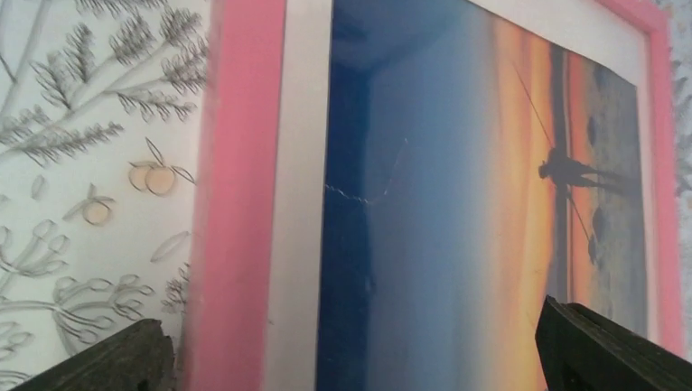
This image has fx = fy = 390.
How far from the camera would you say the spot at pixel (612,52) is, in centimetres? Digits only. 27.0
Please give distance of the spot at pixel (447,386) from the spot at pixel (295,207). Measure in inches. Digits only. 4.2
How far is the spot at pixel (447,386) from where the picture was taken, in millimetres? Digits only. 171
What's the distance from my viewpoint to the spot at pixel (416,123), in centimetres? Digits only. 17.6
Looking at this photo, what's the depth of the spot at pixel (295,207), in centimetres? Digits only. 14.2
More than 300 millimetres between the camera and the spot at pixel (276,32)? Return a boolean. False
